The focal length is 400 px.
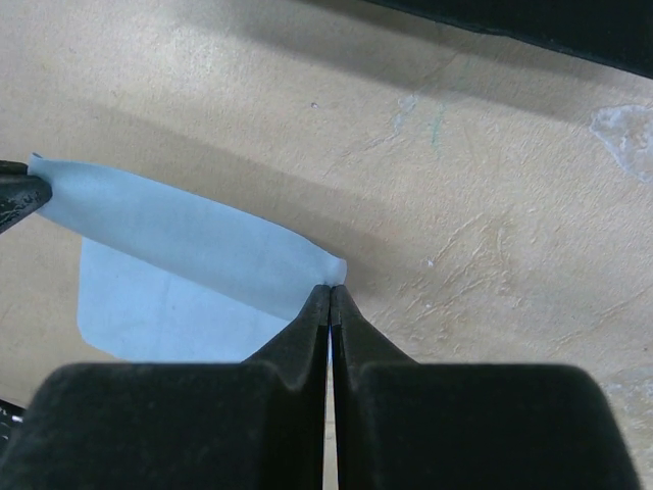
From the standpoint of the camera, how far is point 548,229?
6.17 inches

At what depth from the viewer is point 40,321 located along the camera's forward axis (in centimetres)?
22.5

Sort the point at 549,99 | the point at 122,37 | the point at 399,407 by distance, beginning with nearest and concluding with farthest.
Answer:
1. the point at 399,407
2. the point at 549,99
3. the point at 122,37

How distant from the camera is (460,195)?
15.9 centimetres

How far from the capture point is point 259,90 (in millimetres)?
161

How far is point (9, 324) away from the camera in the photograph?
23.0 cm

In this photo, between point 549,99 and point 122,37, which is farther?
point 122,37

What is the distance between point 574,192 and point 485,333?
6.8 centimetres

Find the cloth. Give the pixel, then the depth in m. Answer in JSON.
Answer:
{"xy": [174, 246], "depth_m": 0.172}

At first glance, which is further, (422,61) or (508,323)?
(508,323)

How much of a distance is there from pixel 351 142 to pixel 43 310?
19.6 cm

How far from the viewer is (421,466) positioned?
30mm

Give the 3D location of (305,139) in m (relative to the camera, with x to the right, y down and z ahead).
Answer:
(-0.011, -0.045, 0.164)

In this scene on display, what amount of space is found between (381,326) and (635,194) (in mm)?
112

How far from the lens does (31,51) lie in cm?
17.4

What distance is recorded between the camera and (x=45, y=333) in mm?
227

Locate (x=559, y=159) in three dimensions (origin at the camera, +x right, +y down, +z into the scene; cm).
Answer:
(8.4, -3.4, 14.8)

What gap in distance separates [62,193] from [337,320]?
0.128m
